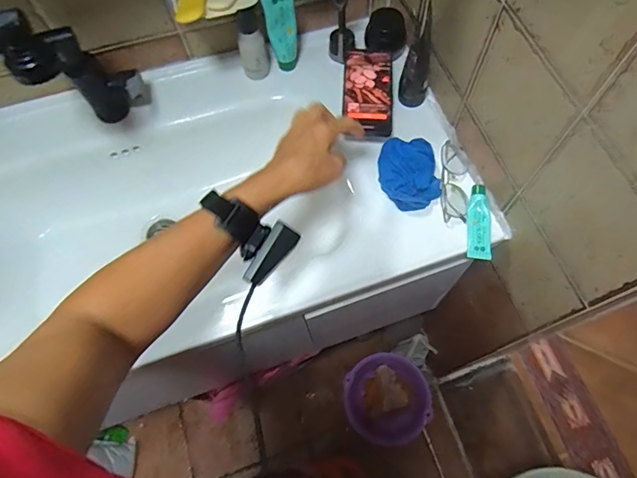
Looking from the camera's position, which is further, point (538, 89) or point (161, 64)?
point (161, 64)

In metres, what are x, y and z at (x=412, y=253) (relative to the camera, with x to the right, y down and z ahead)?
(0.133, 0.020, 0.597)

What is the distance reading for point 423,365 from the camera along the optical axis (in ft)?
4.167

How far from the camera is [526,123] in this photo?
49.3cm

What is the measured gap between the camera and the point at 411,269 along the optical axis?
58.9 cm

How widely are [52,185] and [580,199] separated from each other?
766mm

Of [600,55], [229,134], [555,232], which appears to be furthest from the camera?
[229,134]

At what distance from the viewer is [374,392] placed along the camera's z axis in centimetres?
124.1

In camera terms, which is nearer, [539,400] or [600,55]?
[600,55]

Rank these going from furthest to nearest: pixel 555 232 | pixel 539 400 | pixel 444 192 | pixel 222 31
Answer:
pixel 539 400, pixel 222 31, pixel 444 192, pixel 555 232

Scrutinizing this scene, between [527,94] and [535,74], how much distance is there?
26mm

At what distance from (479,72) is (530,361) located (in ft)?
3.346

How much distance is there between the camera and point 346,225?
664 mm

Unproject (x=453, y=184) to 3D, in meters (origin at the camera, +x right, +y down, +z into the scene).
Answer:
(0.205, -0.082, 0.633)

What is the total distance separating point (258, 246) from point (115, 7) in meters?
0.453

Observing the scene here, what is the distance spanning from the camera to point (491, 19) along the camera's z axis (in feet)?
1.624

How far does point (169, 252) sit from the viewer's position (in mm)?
400

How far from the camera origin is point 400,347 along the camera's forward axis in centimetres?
124.1

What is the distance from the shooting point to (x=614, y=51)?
1.143 feet

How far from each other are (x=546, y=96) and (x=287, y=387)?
42.30 inches

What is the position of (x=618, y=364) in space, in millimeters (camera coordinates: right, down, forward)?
(897, 373, 1251)

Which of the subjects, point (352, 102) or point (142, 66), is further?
point (142, 66)

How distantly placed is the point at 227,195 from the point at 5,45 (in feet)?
0.852
